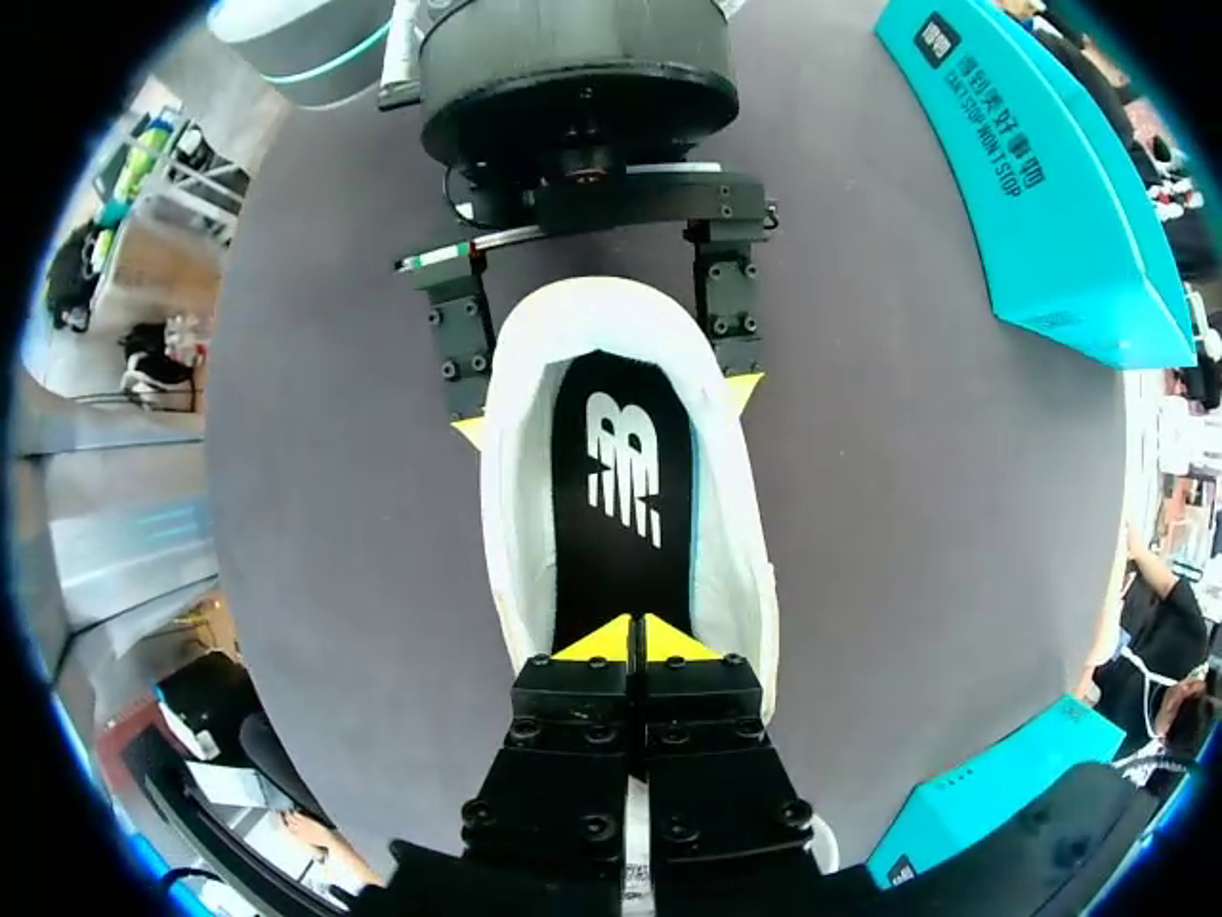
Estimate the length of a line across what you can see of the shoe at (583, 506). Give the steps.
Real size ≈ 7.9 cm
Edges: (482, 515), (754, 492)
Size in pixels = sqrt((754 - 482)^2 + (515 - 492)^2) = 273 px
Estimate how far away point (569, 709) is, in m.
0.07
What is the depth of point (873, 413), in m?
0.19
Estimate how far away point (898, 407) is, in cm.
19.4
